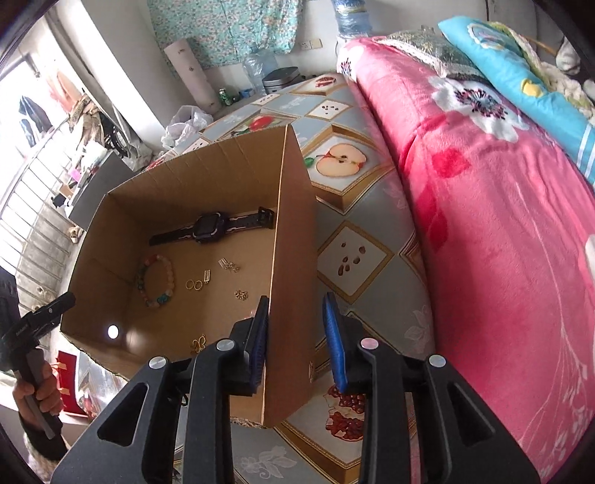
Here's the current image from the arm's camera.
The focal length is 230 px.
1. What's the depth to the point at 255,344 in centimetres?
8.0 centimetres
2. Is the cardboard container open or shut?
Open
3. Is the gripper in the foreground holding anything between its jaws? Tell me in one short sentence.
No, its jaws are apart with nothing held between them.
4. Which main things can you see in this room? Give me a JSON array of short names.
["cardboard box", "wristwatch", "beaded bracelet", "small gold-coloured jewellery", "patterned table covering", "pink floral blanket", "pillows", "large water bottle", "plastic bags", "floral curtain", "metal railing", "black gripper", "person's hand"]
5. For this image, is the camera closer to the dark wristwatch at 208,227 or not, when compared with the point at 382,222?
no
